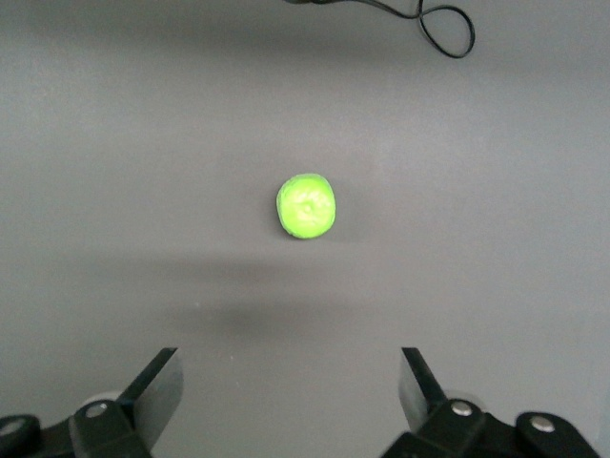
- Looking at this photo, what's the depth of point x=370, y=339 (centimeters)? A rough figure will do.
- 48 cm
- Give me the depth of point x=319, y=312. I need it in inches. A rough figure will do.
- 19 in
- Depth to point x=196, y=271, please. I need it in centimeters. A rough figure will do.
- 47 cm
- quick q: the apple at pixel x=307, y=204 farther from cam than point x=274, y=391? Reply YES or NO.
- NO
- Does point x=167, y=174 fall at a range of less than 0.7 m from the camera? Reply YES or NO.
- YES
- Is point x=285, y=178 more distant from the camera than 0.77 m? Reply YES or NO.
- NO
